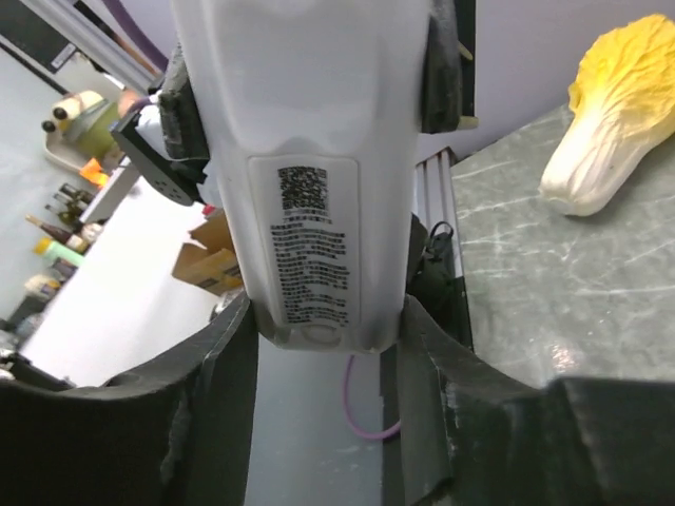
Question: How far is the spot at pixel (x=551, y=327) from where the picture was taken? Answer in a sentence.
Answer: The camera sees the spot at pixel (x=551, y=327) at a depth of 41.7 cm.

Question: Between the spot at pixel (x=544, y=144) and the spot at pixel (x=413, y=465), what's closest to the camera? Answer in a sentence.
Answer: From the camera's viewpoint, the closer of the spot at pixel (x=544, y=144) and the spot at pixel (x=413, y=465) is the spot at pixel (x=413, y=465).

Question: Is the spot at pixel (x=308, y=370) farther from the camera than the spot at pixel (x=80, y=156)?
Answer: No

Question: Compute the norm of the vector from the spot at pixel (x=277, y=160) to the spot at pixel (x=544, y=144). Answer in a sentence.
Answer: The straight-line distance between the spot at pixel (x=277, y=160) and the spot at pixel (x=544, y=144) is 57.6 cm.

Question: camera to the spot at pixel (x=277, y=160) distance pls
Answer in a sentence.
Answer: The distance between the lens and the spot at pixel (x=277, y=160) is 9.1 cm.

